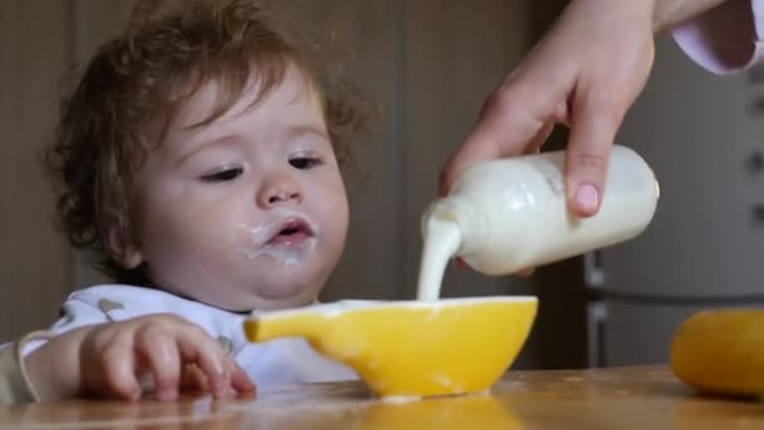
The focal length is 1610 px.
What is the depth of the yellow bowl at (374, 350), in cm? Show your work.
Edges: (245, 333), (532, 326)
Physical span ≈ 9.8 cm
Span in pixels = √((532 - 245)² + (333 - 326)²) = 287 px
Distance from the camera = focal length × physical span / span in pixels = 1610 × 9.8 / 287 = 55.0 cm
